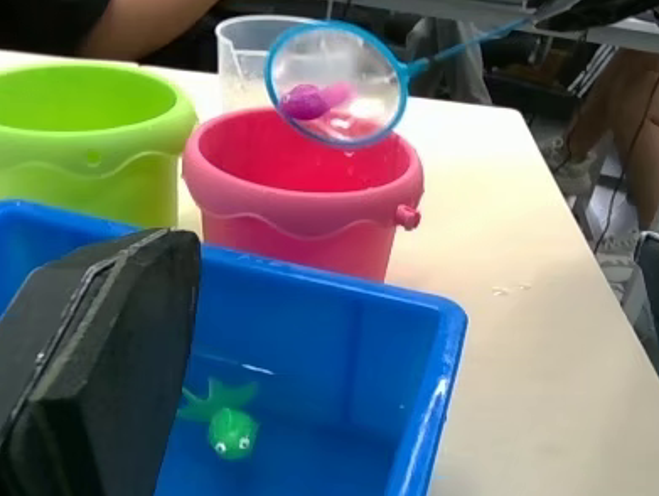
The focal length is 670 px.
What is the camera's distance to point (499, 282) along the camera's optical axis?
1.308 feet

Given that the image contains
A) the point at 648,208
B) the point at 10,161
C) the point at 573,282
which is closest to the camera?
the point at 10,161

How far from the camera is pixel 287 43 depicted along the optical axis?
0.33m

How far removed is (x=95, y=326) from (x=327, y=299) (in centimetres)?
17.7

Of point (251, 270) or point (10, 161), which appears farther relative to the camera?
point (10, 161)

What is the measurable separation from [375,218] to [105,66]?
0.20 metres

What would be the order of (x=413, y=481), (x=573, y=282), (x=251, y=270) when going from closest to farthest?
(x=413, y=481) < (x=251, y=270) < (x=573, y=282)

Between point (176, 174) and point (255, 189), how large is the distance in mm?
85

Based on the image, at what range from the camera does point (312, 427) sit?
0.26 meters

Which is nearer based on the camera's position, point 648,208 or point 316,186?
point 316,186

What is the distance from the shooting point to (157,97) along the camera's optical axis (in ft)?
1.22

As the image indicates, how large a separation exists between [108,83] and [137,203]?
94 millimetres

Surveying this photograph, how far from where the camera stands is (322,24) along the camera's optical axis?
1.078 feet

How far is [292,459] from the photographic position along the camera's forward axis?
249 millimetres

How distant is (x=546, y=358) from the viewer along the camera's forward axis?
33.7 cm

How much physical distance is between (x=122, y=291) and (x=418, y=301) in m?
0.17

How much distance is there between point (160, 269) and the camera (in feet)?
0.27

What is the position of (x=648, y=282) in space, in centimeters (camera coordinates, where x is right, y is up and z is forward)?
(4.7, -0.5, 9.5)

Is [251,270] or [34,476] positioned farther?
[251,270]

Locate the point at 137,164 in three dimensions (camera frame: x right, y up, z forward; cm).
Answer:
(-9.0, 3.9, 32.1)

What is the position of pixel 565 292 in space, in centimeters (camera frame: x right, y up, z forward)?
(14.4, -2.7, 39.4)

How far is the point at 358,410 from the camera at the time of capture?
25.5 cm

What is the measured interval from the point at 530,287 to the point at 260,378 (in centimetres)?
20.3
